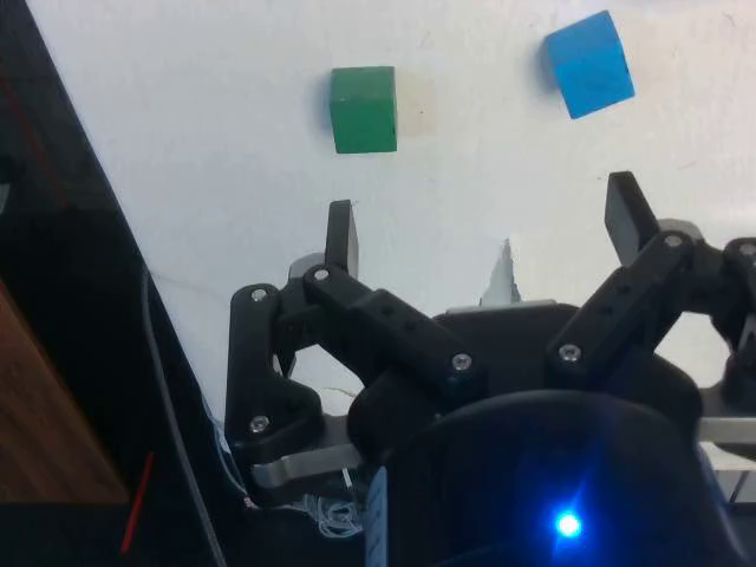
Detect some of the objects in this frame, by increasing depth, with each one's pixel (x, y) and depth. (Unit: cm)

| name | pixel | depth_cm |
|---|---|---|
| blue cube | [586, 57] | 51.4 |
| green cube | [363, 110] | 55.1 |

